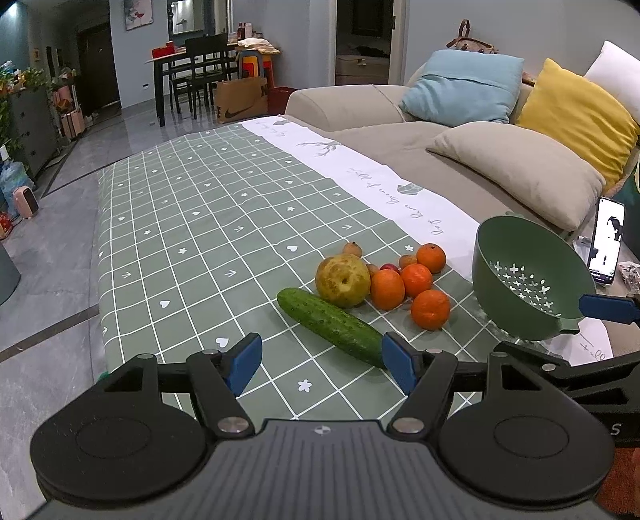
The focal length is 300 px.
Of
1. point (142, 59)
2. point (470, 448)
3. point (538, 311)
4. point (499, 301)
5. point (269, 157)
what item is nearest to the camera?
point (470, 448)

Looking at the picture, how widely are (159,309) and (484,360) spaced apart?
0.406 m

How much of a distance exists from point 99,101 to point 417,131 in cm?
547.9

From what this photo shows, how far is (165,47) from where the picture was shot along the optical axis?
2056mm

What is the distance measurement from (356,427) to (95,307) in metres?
1.170

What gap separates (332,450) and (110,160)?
9.031ft

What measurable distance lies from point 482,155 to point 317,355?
0.599 m

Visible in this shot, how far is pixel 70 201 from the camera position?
4.776 ft

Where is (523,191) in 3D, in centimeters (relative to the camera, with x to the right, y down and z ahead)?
(43.3, -16.4, 51.7)

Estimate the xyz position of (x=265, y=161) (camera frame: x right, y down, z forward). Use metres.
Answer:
(-0.134, -0.252, 0.670)

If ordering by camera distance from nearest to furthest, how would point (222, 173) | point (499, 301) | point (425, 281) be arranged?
point (499, 301) < point (425, 281) < point (222, 173)

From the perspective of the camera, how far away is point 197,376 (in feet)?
0.263

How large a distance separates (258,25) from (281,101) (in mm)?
1343

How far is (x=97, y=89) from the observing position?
3.295 meters

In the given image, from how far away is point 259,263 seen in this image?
40.9 cm

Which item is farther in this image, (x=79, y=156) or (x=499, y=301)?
(x=79, y=156)

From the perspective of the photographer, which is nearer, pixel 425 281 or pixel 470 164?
pixel 425 281

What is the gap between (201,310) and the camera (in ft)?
1.144

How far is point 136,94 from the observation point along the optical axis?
3461 mm

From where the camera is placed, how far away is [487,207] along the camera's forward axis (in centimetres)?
54.3

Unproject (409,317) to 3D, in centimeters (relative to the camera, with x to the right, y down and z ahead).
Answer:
(10.5, 6.0, 34.6)

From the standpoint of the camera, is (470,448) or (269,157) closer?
(470,448)

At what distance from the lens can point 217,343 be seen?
1.032 feet
